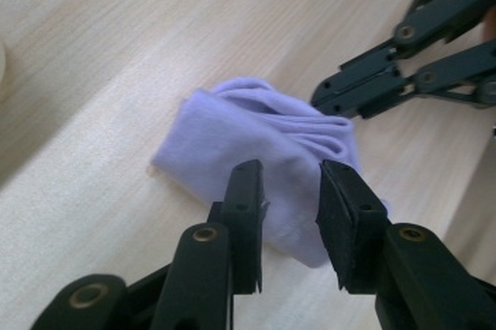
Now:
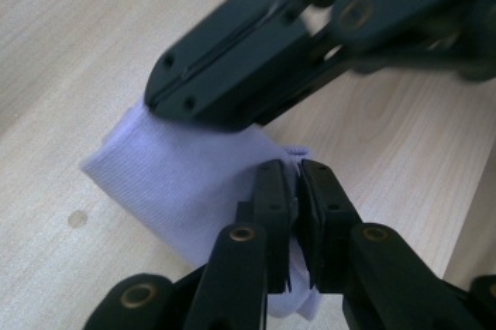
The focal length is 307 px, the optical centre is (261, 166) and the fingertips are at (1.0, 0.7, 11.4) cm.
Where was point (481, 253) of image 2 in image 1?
[463, 242]
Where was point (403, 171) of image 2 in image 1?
[413, 160]
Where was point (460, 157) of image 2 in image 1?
[458, 153]
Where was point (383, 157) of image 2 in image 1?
[398, 146]
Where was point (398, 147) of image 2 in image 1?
[410, 139]
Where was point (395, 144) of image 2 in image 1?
[408, 136]
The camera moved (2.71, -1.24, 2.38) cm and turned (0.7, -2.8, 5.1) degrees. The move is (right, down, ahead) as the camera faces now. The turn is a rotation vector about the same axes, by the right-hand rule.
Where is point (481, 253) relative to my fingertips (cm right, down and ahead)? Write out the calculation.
Match in image 1: (463, 242)
Lens distortion: small
With the camera's turn undone = (463, 242) rotated by (-0.7, 2.8, -5.1) degrees = (492, 229)
Parallax in y = 229 - 253 = -24 px
Pixels from centre = 229 - 166 = 63 px
Depth = (focal length * move down - pixels from centre * move ahead) / parallax = (307 * (-1.24) - 63 * 2.38) / (-24) = (-380.68 - 149.94) / (-24) = -530.62 / (-24) = 22.1 cm
Right of the camera ≈ 16.0 cm
Down from the camera ≈ 6.3 cm
Offset = (right, down, depth) - fingertips = (16.0, 6.3, 22.1) - (1.0, 0.7, 11.4) = (15.0, 5.6, 10.7) cm
Would closing now pinch that exact spot? no
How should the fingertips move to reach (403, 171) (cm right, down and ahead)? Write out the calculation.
Match in image 1: (413, 160)
Lens distortion: small
With the camera's turn undone = (413, 160) rotated by (-0.7, 2.8, -5.1) degrees = (431, 149)
Parallax in x = 431 - 403 = 28 px
Pixels from centre = 431 - 261 = 170 px
Depth = (focal length * move right - pixels from centre * move ahead) / parallax = (307 * 2.71 - 170 * 2.38) / 28 = (831.97 - 404.6) / 28 = 427.37 / 28 = 15.3 cm
Right of the camera = (x - centre x) * depth / focal length = (403 - 261) * 15.3 / 307 = 7.1 cm
Down from the camera = (y - centre y) * depth / focal length = (171 - 166) * 15.3 / 307 = 0.2 cm
Offset = (right, down, depth) - fingertips = (7.1, 0.2, 15.3) - (1.0, 0.7, 11.4) = (6.1, -0.5, 3.9) cm
Would closing now pinch that exact spot? no
